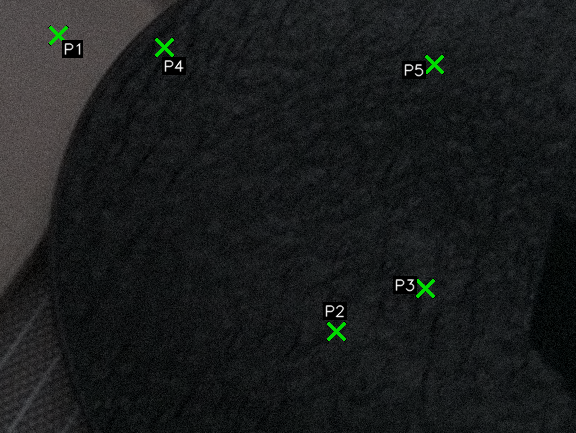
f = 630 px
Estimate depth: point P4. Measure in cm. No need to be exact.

19 centimeters

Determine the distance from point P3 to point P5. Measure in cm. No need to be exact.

7 centimeters

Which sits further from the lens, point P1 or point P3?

Point P1

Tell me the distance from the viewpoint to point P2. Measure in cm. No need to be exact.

17 centimeters

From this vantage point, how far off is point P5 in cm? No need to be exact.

21 centimeters

